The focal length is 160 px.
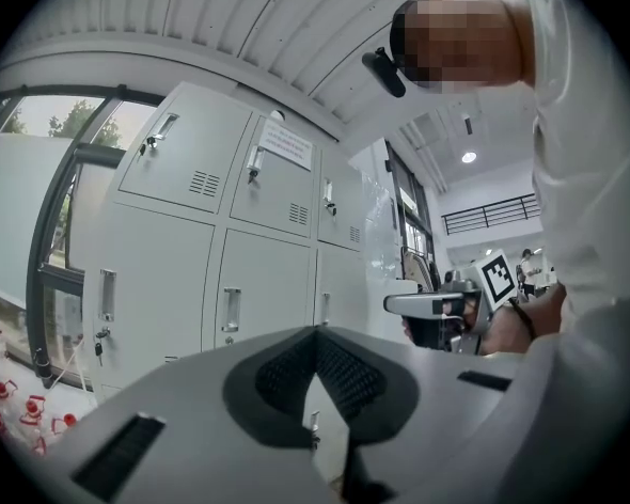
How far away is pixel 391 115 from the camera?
107.5cm

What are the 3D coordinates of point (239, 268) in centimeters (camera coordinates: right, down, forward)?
(-18.9, 4.2, 38.2)

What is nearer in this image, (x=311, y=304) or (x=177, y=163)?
(x=177, y=163)

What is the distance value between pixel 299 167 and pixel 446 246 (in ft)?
20.409

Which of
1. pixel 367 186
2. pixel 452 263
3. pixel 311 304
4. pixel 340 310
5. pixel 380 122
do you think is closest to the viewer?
pixel 311 304

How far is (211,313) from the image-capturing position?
32.5 cm

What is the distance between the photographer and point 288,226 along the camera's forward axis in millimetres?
487

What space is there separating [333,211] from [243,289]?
0.396 metres

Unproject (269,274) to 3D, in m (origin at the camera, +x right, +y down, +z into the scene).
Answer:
(-0.124, 0.063, 0.430)

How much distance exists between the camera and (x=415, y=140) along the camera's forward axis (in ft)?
11.235

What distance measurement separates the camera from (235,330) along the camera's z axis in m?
0.352

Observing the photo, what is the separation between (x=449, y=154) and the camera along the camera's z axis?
138.83 inches

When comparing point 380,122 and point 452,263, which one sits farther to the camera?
point 452,263

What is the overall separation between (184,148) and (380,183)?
7.237 ft

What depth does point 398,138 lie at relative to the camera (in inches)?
129.53

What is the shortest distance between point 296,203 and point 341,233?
0.728 ft

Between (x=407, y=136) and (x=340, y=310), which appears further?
(x=407, y=136)

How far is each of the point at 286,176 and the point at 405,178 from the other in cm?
480.9

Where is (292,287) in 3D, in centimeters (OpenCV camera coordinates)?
(-6.8, 10.6, 46.8)

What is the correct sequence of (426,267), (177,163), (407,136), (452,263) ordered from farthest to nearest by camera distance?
(452,263)
(407,136)
(426,267)
(177,163)

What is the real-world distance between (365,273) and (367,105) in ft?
5.319

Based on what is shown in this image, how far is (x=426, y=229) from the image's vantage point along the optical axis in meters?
4.057

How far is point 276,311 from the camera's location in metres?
0.426
